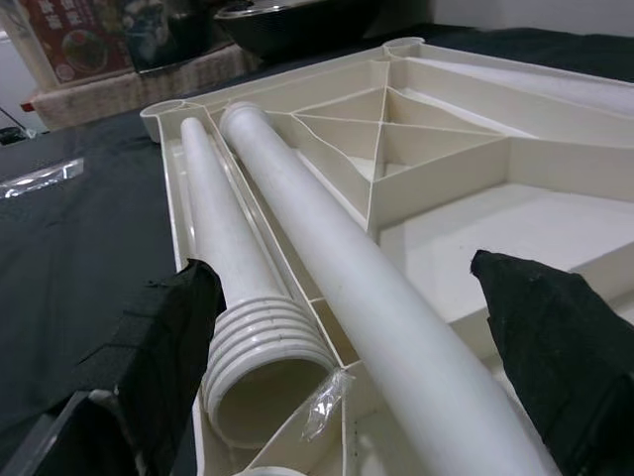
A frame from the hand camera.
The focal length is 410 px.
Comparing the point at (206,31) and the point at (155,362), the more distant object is the point at (206,31).
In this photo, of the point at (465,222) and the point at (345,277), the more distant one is the point at (465,222).
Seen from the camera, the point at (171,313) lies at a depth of 7.4cm.
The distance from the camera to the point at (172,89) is 87.4cm.
